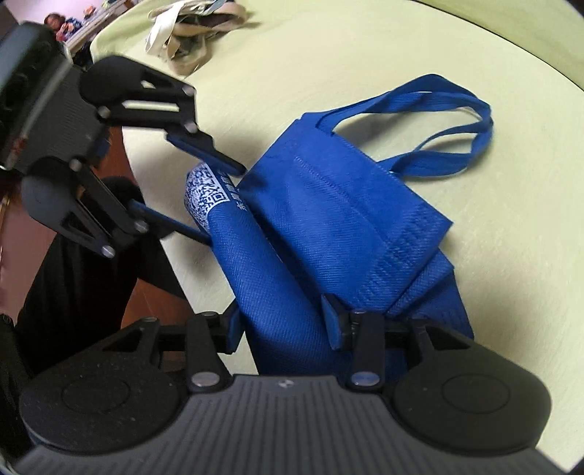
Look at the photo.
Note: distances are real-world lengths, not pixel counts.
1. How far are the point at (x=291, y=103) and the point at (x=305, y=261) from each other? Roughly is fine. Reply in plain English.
Close to 0.20 m.
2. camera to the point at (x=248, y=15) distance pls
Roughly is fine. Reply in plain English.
Depth: 0.48 m.
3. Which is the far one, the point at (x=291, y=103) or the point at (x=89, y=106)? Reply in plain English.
I'd go with the point at (x=291, y=103).
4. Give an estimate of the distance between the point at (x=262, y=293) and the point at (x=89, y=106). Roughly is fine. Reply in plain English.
My estimate is 0.16 m.
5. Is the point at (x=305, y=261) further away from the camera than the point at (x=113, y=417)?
yes
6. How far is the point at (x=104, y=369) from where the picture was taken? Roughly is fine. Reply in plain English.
Somewhere near 0.05 m.
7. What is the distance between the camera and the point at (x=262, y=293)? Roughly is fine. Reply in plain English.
Estimated at 0.12 m.
